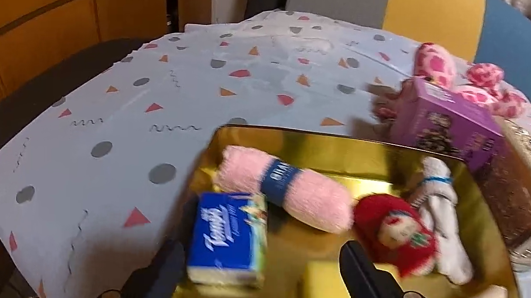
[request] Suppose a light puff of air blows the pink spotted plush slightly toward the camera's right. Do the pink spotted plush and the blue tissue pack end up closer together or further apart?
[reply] Further apart
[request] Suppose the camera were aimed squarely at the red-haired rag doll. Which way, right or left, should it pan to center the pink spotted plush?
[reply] Right
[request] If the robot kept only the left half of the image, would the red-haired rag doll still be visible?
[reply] No
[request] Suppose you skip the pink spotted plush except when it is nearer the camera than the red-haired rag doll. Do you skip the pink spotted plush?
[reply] Yes
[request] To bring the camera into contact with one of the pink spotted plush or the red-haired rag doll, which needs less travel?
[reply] The red-haired rag doll
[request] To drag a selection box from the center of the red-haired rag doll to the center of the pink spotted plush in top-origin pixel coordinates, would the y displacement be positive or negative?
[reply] Negative
